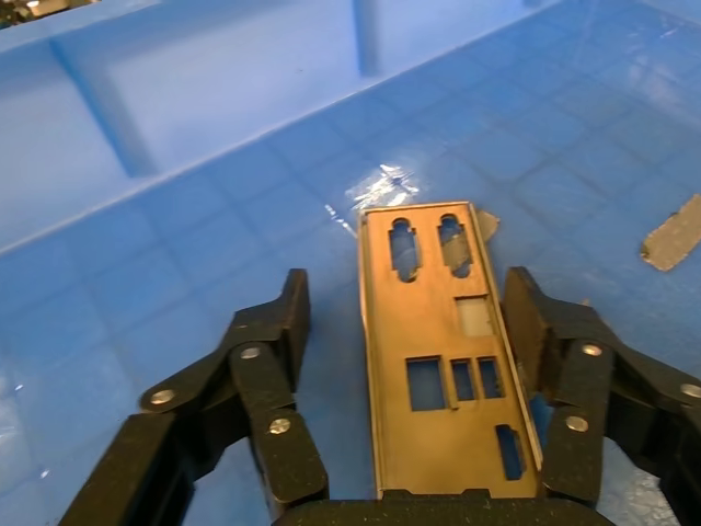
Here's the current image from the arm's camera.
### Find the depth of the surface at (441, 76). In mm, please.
The depth is 261mm.

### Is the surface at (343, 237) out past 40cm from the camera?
No.

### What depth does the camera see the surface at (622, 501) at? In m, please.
Estimated at 0.13m.

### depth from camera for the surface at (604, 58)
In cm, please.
Roughly 26cm from the viewpoint.

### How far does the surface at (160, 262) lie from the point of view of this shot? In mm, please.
195mm from the camera.

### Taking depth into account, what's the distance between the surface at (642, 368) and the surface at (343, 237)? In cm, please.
That's roughly 12cm.

